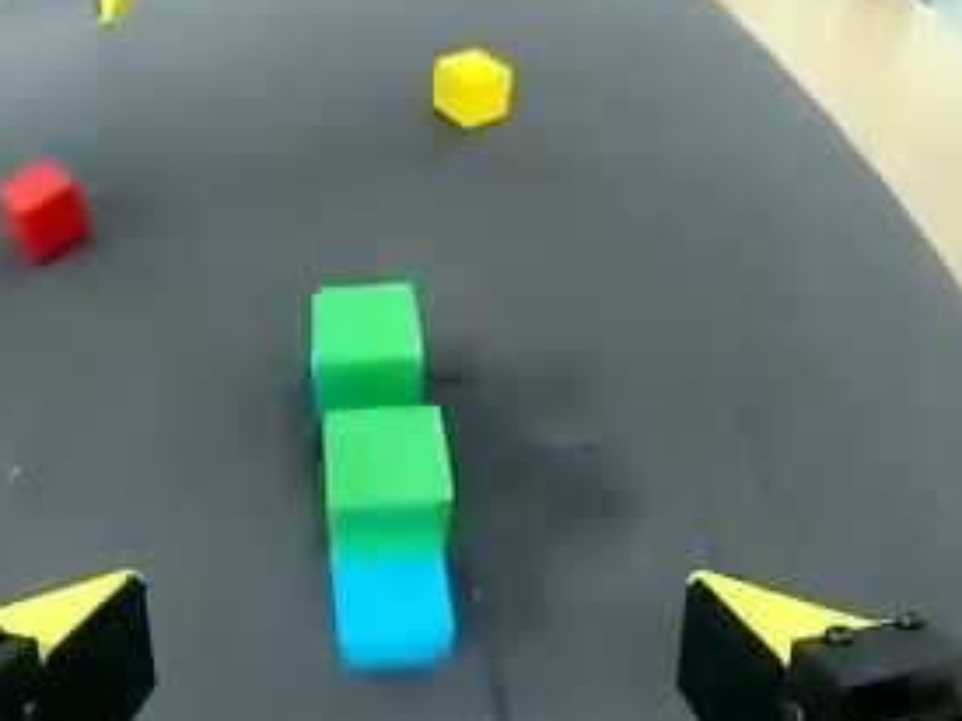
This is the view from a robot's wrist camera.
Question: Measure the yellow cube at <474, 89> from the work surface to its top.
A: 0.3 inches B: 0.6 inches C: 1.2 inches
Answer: C: 1.2 inches

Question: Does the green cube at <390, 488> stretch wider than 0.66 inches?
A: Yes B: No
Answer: A: Yes

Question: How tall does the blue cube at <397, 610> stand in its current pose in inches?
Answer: 1.2 inches

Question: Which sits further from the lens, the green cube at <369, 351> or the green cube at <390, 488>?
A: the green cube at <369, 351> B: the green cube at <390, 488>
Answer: A: the green cube at <369, 351>

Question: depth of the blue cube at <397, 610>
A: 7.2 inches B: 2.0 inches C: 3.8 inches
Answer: A: 7.2 inches

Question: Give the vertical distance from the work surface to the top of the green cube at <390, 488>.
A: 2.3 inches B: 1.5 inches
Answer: A: 2.3 inches

